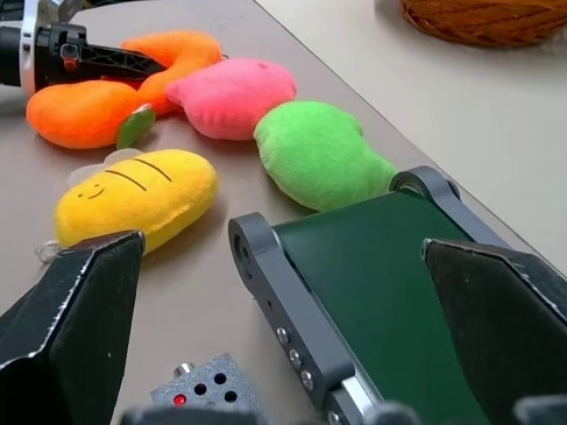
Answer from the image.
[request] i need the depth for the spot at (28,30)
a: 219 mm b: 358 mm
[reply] b
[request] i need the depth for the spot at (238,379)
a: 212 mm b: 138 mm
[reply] a
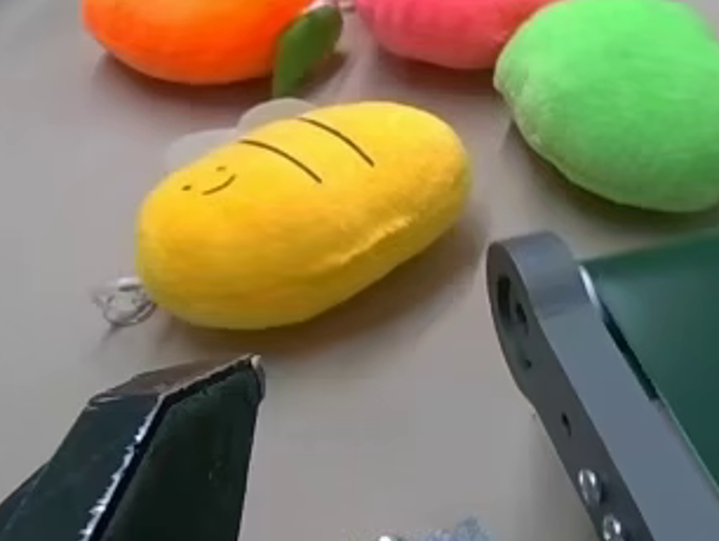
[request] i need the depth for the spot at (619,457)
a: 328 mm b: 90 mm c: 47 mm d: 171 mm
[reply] d
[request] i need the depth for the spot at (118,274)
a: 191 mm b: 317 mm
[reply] b
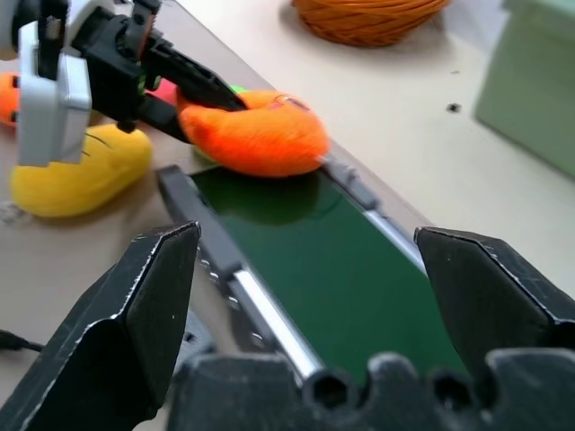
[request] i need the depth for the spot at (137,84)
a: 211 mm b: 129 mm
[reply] a
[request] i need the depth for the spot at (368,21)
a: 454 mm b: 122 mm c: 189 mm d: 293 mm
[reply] a
